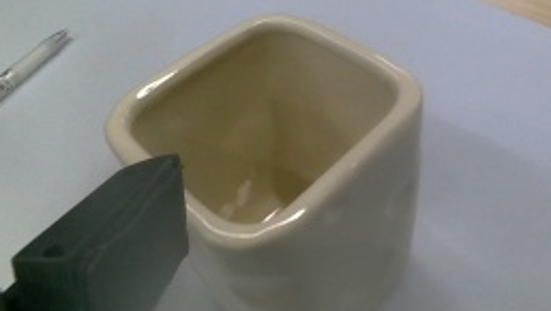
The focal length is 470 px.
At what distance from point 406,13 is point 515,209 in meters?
0.179

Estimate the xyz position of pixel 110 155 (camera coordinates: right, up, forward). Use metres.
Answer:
(-0.098, 0.000, 0.298)

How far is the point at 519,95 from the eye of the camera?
26.8 centimetres

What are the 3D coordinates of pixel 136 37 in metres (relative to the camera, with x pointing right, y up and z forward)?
(-0.106, 0.092, 0.377)

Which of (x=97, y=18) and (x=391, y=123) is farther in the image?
(x=97, y=18)

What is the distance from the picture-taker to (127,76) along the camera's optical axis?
0.346 m

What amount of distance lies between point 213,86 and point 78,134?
0.558ft

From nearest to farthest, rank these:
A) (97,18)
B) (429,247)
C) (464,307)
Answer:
1. (464,307)
2. (429,247)
3. (97,18)

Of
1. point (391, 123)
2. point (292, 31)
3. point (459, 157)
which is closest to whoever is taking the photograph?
point (391, 123)

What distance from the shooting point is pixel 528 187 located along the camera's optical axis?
0.228 metres

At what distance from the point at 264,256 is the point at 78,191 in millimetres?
197

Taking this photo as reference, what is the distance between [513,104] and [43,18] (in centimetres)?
37.9

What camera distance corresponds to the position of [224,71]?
0.178 metres

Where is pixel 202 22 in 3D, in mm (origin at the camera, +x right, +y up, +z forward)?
(-56, 105, 375)

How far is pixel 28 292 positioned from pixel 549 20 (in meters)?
0.391

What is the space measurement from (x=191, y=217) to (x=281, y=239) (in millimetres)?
24

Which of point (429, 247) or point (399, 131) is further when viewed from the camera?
point (429, 247)

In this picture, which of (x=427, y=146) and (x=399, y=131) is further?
(x=427, y=146)

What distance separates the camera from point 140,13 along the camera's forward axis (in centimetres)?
39.7

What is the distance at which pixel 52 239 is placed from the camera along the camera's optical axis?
6.9 cm

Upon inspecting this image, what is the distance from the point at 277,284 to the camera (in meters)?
0.134

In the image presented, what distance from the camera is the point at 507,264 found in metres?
0.205

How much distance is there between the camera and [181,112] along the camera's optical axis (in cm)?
17.4
